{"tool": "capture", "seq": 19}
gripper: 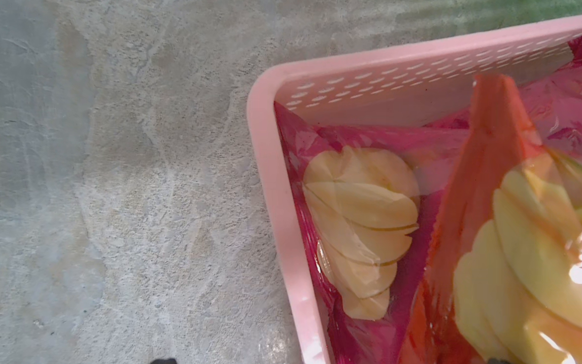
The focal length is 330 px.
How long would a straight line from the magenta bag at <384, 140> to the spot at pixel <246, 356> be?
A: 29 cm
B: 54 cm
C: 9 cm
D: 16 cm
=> D
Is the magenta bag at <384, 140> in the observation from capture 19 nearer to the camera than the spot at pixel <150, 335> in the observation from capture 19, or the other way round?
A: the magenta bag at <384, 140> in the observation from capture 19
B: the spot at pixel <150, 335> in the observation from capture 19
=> A
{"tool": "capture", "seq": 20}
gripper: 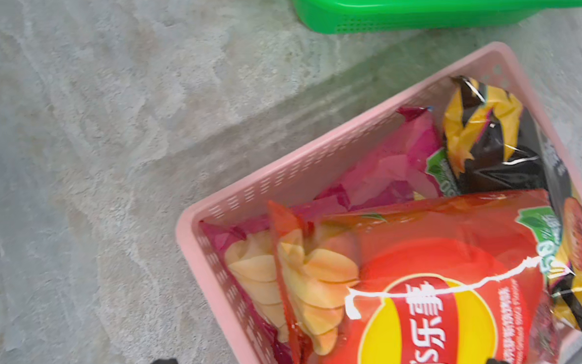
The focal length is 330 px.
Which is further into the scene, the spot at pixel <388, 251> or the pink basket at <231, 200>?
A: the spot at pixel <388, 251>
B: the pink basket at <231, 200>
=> B
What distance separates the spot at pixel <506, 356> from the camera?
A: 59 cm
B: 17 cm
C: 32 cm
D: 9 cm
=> B
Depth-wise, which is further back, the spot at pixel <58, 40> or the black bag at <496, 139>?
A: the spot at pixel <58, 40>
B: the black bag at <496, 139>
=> A
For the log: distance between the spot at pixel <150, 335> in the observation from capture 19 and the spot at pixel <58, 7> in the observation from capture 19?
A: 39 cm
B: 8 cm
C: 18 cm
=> C
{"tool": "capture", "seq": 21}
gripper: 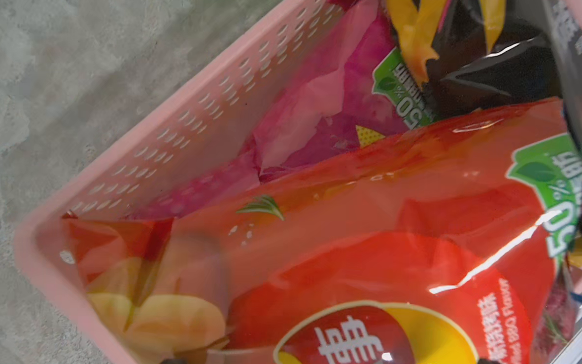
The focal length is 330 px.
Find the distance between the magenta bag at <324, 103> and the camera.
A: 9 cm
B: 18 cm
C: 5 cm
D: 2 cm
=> B
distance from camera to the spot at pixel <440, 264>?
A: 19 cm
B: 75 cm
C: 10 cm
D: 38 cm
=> C
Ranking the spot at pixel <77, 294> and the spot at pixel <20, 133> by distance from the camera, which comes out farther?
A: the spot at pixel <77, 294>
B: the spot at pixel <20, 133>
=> B
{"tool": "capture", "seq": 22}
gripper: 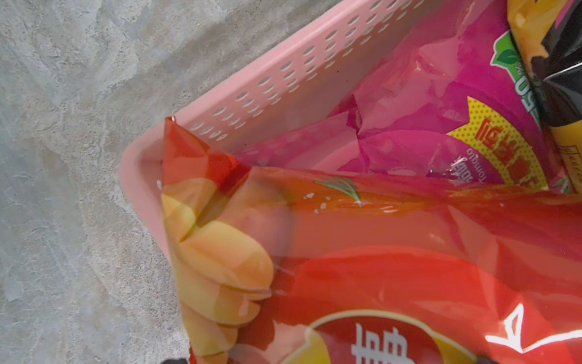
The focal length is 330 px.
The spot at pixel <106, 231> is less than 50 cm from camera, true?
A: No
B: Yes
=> B
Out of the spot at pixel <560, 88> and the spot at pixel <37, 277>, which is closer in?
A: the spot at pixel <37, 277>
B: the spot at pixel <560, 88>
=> B
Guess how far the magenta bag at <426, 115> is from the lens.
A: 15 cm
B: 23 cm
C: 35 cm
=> A
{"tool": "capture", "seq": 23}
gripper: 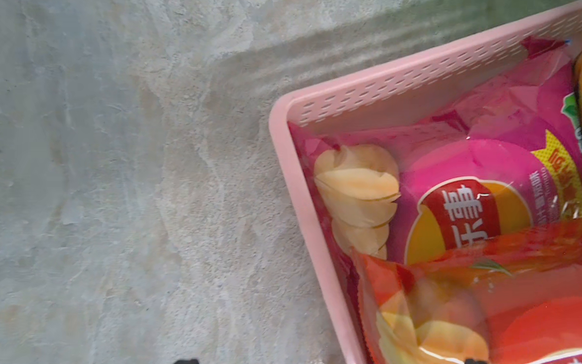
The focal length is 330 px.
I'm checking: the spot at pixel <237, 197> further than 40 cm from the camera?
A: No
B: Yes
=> A
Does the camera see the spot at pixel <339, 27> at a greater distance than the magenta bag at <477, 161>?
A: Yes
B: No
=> A
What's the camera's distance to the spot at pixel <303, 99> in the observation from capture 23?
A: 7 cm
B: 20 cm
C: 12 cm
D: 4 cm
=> B
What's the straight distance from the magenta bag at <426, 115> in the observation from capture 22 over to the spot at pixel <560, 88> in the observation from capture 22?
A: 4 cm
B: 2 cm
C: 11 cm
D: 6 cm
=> D
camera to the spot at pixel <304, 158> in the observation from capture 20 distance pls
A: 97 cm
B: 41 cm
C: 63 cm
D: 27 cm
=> D
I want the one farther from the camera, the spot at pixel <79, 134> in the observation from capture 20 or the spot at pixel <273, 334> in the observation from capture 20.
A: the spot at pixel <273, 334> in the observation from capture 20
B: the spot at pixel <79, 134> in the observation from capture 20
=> B
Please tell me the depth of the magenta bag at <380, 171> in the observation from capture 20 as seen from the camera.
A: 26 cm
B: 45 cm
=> A
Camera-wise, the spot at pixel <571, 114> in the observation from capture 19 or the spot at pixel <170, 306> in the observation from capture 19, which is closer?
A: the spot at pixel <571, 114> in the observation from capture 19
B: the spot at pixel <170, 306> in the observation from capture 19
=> A
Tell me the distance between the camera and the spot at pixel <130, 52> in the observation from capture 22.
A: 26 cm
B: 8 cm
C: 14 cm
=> A
